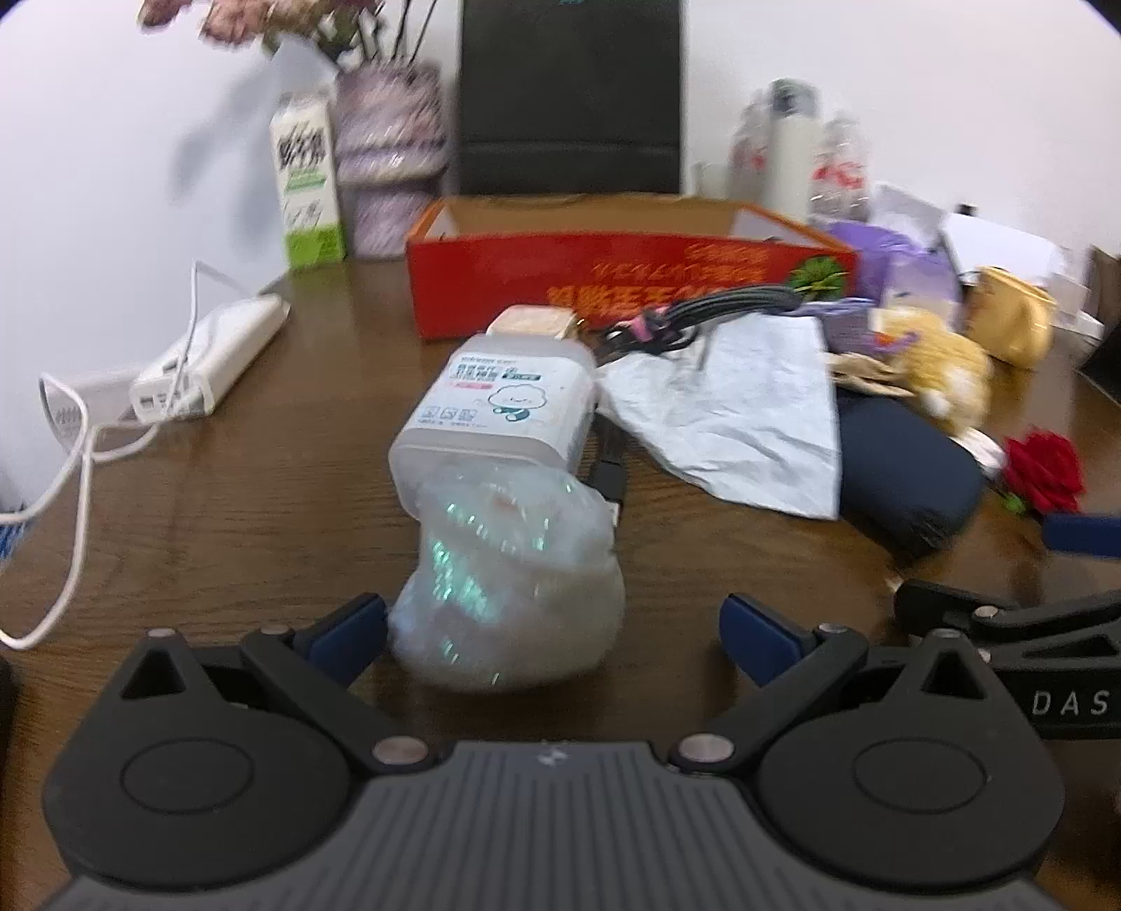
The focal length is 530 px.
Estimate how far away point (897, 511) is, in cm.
16.5
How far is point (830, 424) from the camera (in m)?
0.19
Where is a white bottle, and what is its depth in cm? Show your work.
Location: (508, 396)
Opposite edges: (395, 440), (594, 383)
Size in the image = sqrt((594 - 395)**2 + (440 - 383)**2) = 207 px
True size ~ 7.4 cm
Distance = focal length * true size / size in the image = 530 * 7.4 / 207 = 18.9 cm
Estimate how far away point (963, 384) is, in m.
0.19
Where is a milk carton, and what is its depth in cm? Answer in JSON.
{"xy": [301, 146], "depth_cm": 48.0}
